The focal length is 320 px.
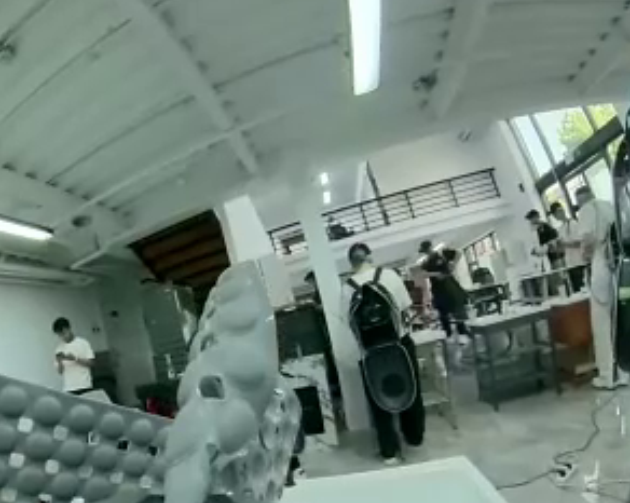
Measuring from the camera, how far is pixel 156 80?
6.503 ft

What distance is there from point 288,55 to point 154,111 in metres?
1.023

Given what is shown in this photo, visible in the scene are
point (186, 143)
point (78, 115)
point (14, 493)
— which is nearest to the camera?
point (14, 493)

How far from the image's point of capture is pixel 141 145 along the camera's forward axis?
2.493 meters

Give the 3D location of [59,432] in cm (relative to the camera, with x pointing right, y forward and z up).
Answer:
(-18.0, 16.0, -12.8)

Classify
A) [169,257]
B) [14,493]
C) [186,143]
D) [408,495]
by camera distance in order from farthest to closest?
[169,257]
[186,143]
[408,495]
[14,493]

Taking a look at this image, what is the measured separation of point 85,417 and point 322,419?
268.1cm

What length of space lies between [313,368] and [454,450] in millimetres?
1228

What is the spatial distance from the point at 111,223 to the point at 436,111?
355.6 centimetres

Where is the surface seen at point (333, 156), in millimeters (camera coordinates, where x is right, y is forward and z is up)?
(205, 3488, 951)

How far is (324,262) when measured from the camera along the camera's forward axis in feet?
10.735

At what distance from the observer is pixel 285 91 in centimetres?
264.8

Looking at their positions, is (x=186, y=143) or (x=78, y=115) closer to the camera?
(x=78, y=115)

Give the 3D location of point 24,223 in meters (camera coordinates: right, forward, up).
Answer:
(-2.382, 2.085, 0.401)

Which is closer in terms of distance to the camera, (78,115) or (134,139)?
(78,115)

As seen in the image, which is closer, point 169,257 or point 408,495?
point 408,495

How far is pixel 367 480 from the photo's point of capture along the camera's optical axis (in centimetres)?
89.2

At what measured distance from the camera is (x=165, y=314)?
11.281 ft

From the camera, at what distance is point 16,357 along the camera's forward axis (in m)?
2.549

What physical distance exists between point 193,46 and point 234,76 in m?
0.428

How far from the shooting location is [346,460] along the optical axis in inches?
89.09

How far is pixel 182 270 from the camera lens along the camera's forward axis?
14.395 ft

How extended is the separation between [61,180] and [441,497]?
3.272 m
